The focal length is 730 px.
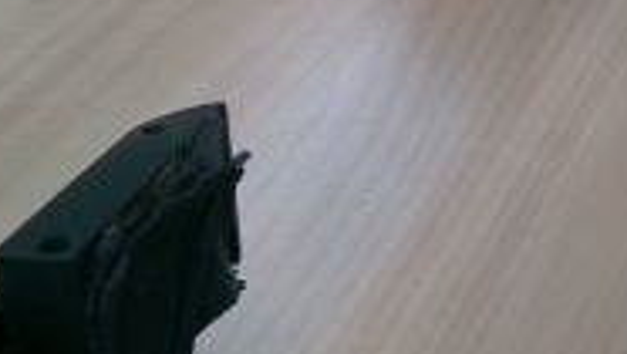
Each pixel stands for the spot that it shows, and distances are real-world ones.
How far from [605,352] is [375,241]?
0.244 ft

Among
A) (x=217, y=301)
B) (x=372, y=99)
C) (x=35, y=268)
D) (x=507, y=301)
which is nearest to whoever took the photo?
(x=35, y=268)

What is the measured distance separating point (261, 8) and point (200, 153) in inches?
6.37

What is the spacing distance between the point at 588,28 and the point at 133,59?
15.0 centimetres

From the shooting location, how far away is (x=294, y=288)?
215 mm

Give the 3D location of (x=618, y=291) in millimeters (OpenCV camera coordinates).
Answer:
(91, 35, 208)

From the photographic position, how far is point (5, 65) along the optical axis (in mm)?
243

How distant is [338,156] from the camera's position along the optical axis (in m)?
0.227

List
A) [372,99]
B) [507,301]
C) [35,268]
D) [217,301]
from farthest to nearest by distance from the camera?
[372,99], [507,301], [217,301], [35,268]

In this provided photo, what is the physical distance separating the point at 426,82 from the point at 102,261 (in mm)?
175

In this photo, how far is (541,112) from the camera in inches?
8.95

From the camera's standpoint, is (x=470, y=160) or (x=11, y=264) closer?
(x=11, y=264)

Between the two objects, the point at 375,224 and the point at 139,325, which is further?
the point at 375,224

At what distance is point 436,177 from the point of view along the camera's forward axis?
0.223 meters

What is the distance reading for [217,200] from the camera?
91 mm

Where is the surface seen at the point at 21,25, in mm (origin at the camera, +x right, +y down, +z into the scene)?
(-90, -48, 247)

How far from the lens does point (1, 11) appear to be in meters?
0.249

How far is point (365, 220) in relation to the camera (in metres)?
0.220

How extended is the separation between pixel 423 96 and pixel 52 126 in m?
0.113

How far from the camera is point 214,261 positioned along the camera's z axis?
92mm

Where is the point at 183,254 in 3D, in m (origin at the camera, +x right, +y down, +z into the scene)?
(-0.014, 0.008, 0.085)

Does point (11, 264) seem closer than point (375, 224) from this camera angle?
Yes

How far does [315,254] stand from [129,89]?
7.8 cm
